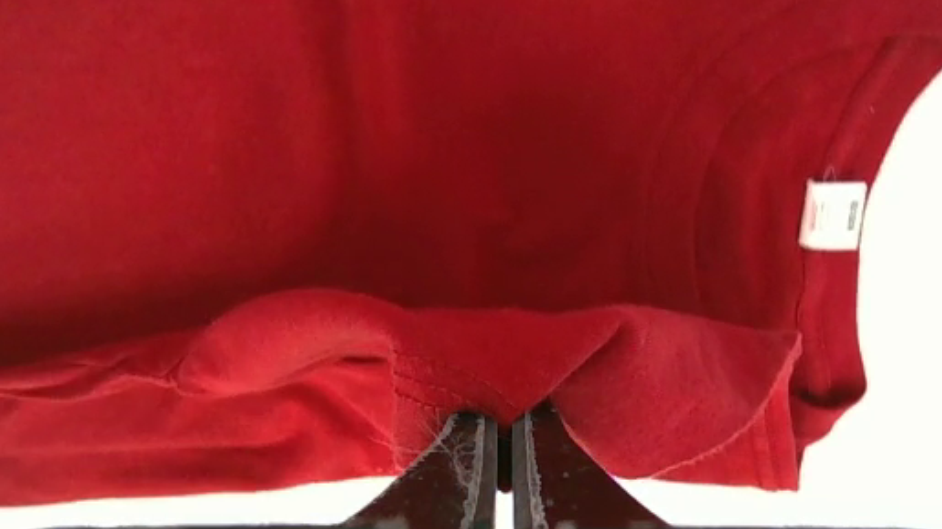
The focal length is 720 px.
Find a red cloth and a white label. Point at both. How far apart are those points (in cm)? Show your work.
Red cloth: at (333, 151), depth ≈ 25.1 cm
White label: at (834, 205), depth ≈ 26.8 cm
Offset in the image plane ≈ 18.5 cm
Depth offset = 26.8 - 25.1 = 1.7 cm
Straight-line distance = sqrt(offset in the image plane^2 + depth offset^2) = sqrt(18.5^2 + 1.7^2) = 18.6 cm
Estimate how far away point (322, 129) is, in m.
0.25
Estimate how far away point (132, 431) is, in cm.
28.5
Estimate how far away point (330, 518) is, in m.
0.34
